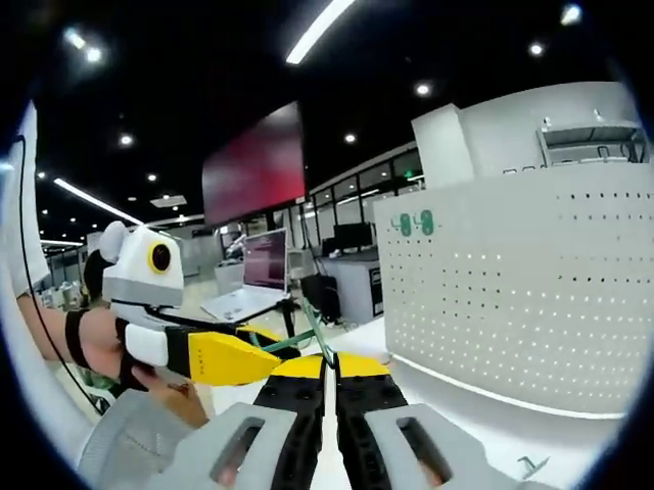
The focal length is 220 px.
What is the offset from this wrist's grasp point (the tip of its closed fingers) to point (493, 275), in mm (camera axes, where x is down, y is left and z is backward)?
(-22, -231, -128)

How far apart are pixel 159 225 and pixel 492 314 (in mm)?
7007

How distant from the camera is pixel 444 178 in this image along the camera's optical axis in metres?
2.304

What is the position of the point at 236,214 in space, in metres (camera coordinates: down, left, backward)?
(-0.143, 0.356, -0.756)

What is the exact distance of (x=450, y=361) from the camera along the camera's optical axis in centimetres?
33.2

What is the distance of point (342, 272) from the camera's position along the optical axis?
2.607 m

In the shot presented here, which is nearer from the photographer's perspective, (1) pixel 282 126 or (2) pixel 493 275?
(2) pixel 493 275

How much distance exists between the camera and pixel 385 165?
4.014 m

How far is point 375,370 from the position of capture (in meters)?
0.085

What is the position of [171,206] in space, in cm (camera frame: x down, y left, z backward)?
(-132.7, 460.4, -490.5)

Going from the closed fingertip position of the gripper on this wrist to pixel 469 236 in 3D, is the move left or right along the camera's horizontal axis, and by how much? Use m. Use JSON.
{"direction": "right", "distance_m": 0.204}

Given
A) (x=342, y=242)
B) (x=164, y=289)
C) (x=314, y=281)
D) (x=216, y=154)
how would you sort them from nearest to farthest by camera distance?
(x=164, y=289)
(x=216, y=154)
(x=314, y=281)
(x=342, y=242)

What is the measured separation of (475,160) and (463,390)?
9.040ft

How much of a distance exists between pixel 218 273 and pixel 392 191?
3745mm

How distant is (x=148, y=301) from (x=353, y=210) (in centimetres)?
493.8

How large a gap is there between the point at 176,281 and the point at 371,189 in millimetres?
4599

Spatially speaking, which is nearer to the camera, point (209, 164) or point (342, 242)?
point (209, 164)

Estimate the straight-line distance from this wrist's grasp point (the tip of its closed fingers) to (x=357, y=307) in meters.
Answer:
2.449

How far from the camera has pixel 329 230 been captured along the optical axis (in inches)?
219.50

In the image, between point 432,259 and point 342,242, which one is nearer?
point 432,259

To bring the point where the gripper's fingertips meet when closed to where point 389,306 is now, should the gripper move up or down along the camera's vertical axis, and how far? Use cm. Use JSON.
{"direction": "down", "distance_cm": 6.9}

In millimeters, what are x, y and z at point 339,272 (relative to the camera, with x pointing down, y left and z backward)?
(240, -113, -2648)

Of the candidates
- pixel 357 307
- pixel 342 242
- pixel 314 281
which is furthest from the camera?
pixel 342 242

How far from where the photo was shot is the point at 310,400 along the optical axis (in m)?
0.062

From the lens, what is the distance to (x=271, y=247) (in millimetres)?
818

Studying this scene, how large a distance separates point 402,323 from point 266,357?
41.2cm

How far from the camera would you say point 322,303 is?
2651 millimetres
